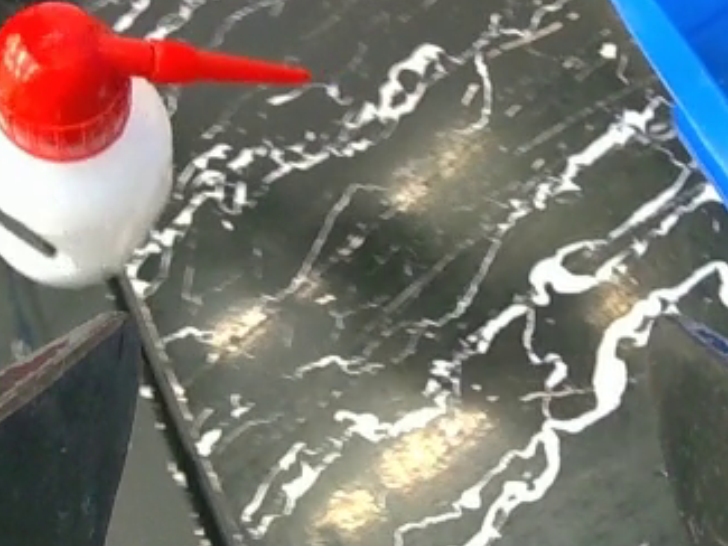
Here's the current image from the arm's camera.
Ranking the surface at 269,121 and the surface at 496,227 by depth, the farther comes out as the surface at 269,121.
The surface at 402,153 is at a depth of 406 mm.
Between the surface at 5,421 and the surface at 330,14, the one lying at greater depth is the surface at 330,14.
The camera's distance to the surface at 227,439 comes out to 411 mm.
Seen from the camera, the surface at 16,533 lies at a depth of 106 mm.
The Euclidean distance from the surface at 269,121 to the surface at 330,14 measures 65 mm.
